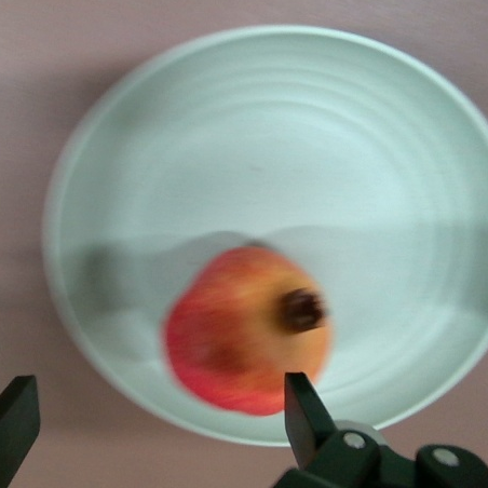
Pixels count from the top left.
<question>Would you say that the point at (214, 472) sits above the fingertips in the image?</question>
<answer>no</answer>
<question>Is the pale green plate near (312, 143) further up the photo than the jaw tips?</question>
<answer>yes</answer>
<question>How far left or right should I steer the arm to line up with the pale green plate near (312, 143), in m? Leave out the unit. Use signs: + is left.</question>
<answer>-0.071</answer>
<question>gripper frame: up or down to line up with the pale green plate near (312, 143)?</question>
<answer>up</answer>
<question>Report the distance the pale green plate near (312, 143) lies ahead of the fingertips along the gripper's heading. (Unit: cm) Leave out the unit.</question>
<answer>5.0</answer>
